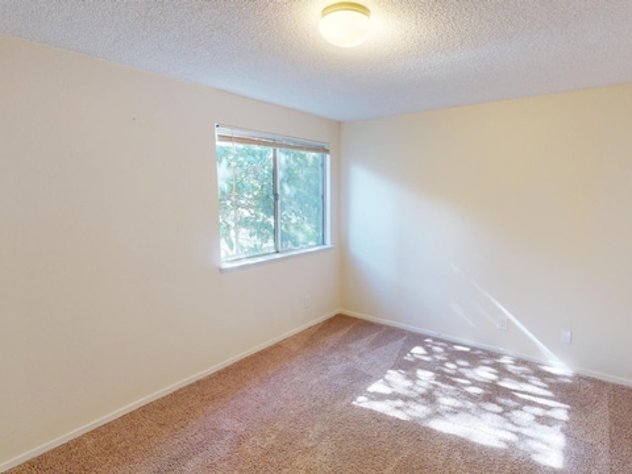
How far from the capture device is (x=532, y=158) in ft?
8.98

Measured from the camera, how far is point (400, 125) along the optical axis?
3.45m

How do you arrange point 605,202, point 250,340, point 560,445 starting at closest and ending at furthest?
point 560,445
point 605,202
point 250,340

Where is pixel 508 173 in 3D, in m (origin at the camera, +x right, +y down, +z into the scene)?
(1.61, -0.53, 2.86)

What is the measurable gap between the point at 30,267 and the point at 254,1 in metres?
1.75

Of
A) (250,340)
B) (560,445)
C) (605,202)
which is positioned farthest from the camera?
(250,340)

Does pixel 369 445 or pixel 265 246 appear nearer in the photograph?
pixel 369 445

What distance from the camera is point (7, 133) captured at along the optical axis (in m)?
1.89

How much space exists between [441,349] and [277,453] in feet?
5.98

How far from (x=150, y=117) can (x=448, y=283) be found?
277cm

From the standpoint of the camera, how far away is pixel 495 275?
3020mm

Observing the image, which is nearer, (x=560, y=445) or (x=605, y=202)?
(x=560, y=445)

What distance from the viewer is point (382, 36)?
5.59 ft

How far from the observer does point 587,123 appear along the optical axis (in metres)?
2.47

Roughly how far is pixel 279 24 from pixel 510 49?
1188 millimetres

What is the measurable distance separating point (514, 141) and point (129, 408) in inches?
135

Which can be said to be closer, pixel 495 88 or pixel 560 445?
pixel 560 445

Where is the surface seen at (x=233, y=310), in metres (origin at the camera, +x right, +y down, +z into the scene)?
(-0.67, 0.61, 3.04)

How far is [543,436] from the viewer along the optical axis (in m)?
2.01

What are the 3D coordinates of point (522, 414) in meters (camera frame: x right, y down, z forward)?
(1.34, 1.15, 2.23)

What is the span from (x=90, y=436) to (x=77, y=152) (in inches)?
64.6

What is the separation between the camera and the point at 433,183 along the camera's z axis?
10.8 ft

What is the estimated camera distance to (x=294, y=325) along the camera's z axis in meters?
3.63
